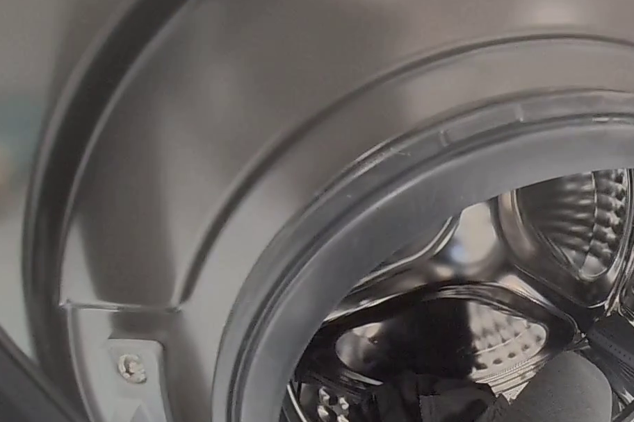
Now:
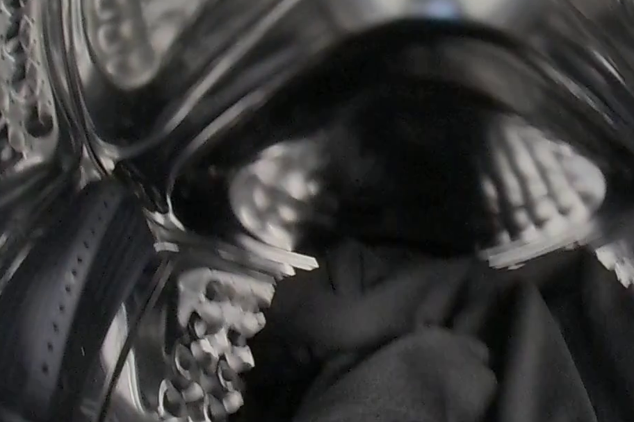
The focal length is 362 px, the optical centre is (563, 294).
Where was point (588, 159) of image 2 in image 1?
[538, 324]
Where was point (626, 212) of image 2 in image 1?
[560, 349]
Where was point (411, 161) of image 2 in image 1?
[444, 331]
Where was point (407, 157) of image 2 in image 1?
[443, 329]
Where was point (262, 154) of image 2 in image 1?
[367, 326]
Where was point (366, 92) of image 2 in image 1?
[428, 302]
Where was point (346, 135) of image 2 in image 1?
[414, 320]
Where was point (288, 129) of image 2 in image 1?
[385, 316]
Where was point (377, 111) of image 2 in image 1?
[432, 310]
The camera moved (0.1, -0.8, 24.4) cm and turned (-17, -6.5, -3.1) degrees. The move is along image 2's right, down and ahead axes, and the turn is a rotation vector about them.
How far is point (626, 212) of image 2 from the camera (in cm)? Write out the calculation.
Match in image 1: (560, 349)
Lens distortion: small
Without the rotation = (560, 349) rotated by (17, 6.5, 3.1) degrees = (601, 242)
Disparity in y = 242 - 212 = 30 px
Pixels from centre = 242 - 294 = -52 px
Depth = (focal length * move down - pixels from centre * move ahead) / disparity = (362 * (-0.8) - (-52) * 24.4) / 30 = (-289.6 - (-1268.8)) / 30 = 979.2 / 30 = 32.6 cm
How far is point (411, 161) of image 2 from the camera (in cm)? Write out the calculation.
Match in image 1: (444, 331)
Lens distortion: too large to triangulate
Depth by eye ≈ 22.8 cm
